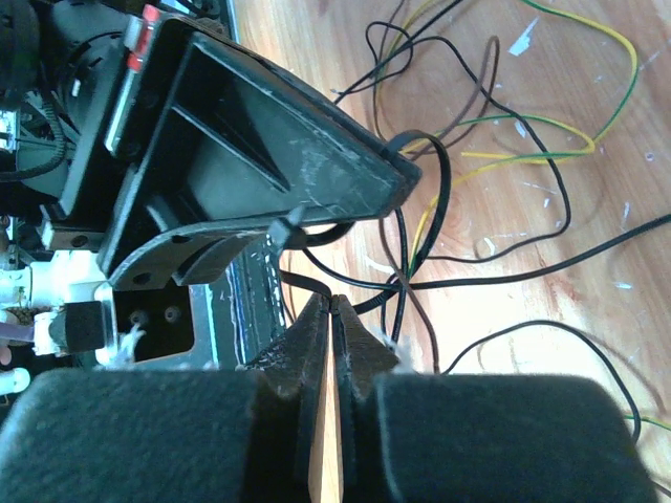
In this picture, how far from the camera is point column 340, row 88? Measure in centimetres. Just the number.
29.0
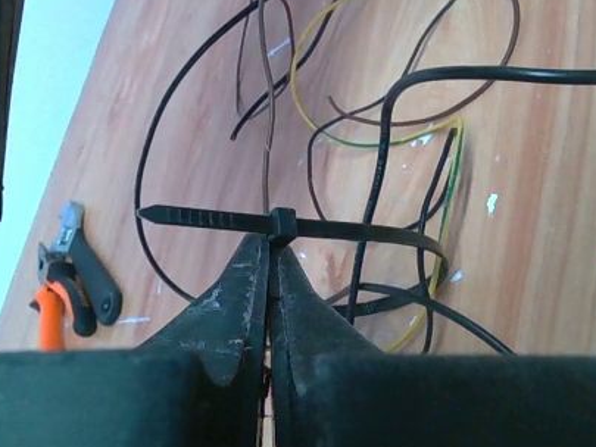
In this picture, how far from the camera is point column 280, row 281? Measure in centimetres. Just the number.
11.2
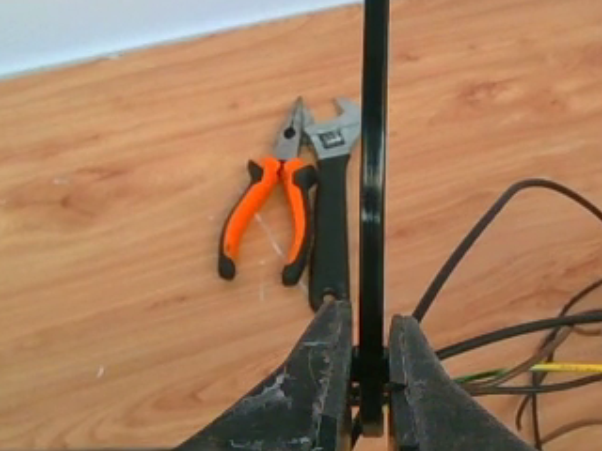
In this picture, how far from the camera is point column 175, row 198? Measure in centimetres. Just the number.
51.1
